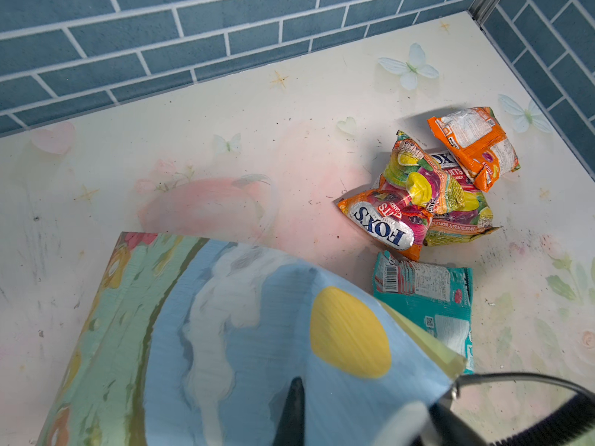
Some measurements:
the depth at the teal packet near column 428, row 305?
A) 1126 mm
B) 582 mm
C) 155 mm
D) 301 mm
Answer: D)
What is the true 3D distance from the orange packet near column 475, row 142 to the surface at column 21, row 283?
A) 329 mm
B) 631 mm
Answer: B)
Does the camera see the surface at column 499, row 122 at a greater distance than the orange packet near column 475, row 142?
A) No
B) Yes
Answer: B)
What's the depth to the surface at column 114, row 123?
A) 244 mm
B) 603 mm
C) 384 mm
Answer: C)
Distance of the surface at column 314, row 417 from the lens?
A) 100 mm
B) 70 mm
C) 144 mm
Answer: B)
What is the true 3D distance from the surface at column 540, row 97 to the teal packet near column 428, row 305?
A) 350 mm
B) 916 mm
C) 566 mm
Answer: C)
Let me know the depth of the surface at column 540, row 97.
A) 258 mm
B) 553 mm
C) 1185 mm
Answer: B)
